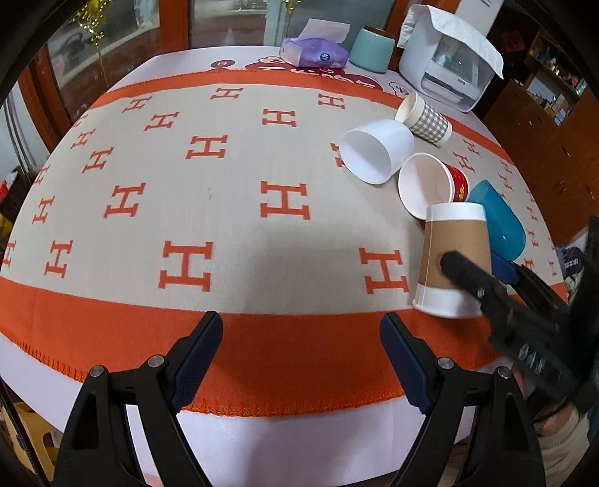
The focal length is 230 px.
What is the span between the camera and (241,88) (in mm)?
303

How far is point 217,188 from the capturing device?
208mm

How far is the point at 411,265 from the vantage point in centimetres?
20.7

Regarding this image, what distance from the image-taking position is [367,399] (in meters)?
0.148

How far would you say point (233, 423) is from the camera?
12.8 cm

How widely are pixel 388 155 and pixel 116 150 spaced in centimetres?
33.4

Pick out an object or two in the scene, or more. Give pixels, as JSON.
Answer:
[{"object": "tissue pack", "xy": [315, 53]}]

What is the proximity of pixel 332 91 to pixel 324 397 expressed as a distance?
1.474ft

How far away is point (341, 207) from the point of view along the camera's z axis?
22.1 centimetres

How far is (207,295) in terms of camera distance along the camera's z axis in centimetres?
16.5

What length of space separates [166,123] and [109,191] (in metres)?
0.128

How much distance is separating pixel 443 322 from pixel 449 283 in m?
0.076

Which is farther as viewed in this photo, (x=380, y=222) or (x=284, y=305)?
(x=380, y=222)

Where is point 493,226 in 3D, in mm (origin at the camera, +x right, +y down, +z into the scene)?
(245, -35, 211)

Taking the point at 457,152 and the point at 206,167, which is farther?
the point at 457,152

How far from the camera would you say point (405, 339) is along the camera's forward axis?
0.086m

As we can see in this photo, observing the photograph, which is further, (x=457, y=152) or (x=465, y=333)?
(x=457, y=152)

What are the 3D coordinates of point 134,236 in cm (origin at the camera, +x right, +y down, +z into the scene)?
(-15.1, -1.7, 17.3)
